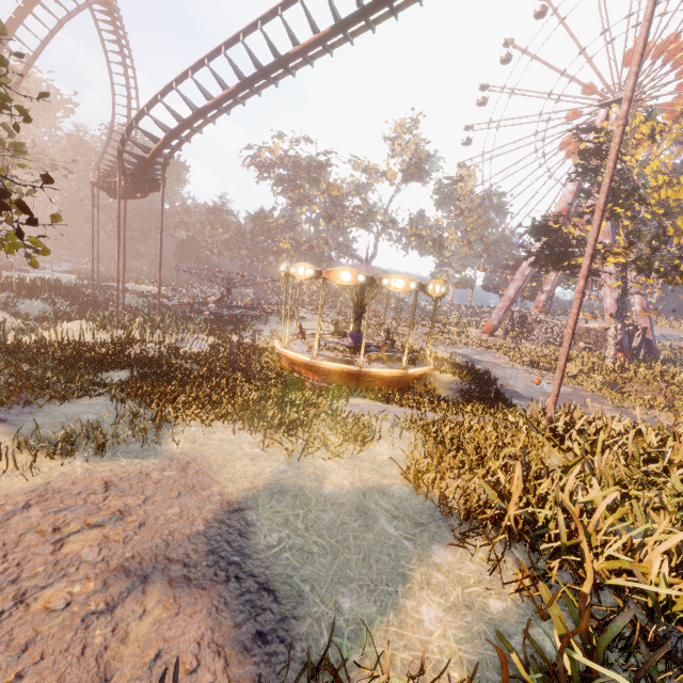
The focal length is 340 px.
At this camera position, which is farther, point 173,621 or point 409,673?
point 173,621

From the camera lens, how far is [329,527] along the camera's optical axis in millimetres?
4746

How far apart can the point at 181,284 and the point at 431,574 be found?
2111 inches

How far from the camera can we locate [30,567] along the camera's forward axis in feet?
11.8

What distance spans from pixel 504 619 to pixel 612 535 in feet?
8.68

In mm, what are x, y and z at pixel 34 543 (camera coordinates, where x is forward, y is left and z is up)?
(3889, 3494, -2303)

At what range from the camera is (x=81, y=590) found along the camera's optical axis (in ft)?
11.2

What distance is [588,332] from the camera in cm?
3825

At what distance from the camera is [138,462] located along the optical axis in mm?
5660

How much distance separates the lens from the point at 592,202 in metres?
41.7

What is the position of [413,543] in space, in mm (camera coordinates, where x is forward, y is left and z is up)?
(4652, -981, -2755)

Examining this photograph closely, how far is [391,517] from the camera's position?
16.8 feet

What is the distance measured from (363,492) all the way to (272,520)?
1.60 metres

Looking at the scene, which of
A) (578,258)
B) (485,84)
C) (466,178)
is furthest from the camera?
(466,178)

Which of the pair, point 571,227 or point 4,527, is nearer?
point 4,527

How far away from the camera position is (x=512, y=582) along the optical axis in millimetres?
4090

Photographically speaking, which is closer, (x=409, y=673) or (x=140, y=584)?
(x=409, y=673)

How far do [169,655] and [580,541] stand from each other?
4.75m

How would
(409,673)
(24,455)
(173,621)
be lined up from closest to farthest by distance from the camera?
(409,673) < (173,621) < (24,455)

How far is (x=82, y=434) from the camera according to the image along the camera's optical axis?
6.19 meters

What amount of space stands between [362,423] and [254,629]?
17.1ft

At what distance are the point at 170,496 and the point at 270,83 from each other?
17099 millimetres

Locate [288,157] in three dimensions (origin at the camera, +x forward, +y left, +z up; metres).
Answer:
(51.53, 7.97, 27.78)
